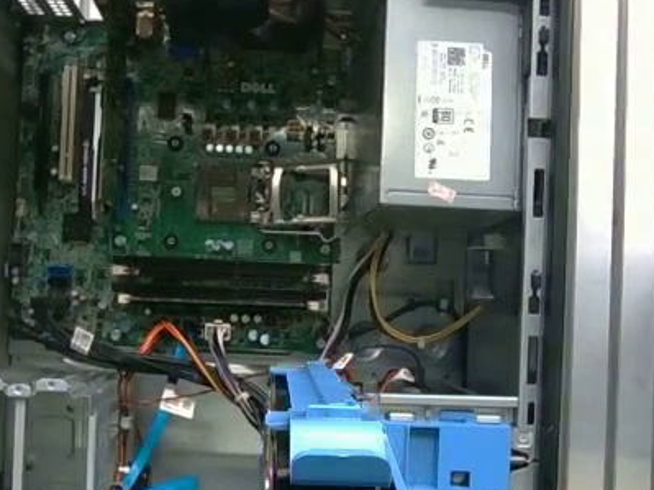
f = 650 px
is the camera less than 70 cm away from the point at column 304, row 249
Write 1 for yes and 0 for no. 1
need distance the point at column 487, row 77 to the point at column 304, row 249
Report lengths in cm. 19.0 cm
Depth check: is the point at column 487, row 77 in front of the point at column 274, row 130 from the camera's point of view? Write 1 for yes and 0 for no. 1
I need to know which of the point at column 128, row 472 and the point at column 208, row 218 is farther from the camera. the point at column 208, row 218
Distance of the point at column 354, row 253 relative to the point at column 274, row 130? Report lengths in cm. 11.4 cm
